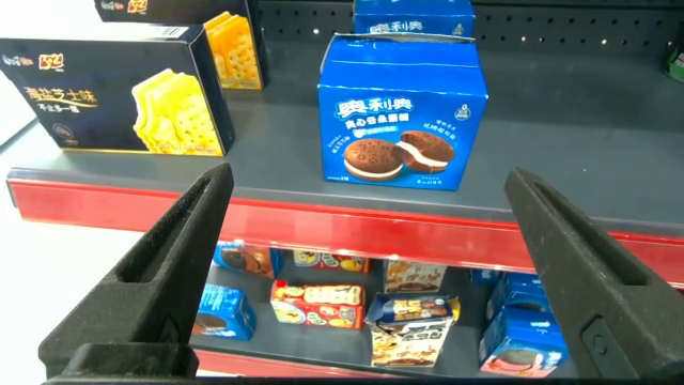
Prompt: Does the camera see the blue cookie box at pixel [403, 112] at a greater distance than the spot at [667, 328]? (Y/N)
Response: Y

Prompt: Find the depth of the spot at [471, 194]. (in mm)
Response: Roughly 261 millimetres

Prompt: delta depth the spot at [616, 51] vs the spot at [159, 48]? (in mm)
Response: Roughly 173 millimetres

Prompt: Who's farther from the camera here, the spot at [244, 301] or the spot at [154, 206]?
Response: The spot at [244, 301]

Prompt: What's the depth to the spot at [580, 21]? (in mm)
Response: Roughly 388 millimetres

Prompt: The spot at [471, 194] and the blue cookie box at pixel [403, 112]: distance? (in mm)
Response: Roughly 87 millimetres

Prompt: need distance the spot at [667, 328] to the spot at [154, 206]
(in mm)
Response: Roughly 299 millimetres

